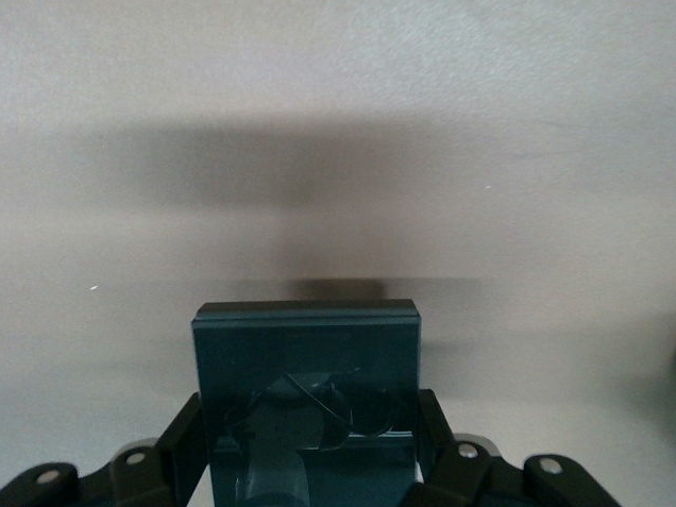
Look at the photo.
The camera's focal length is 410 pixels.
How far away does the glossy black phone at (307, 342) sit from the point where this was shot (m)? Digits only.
0.13
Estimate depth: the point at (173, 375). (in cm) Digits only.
18
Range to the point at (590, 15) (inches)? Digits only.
5
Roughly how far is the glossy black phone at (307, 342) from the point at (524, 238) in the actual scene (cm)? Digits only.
9
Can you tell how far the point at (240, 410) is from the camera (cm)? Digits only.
14
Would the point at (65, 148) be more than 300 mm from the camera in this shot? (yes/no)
no
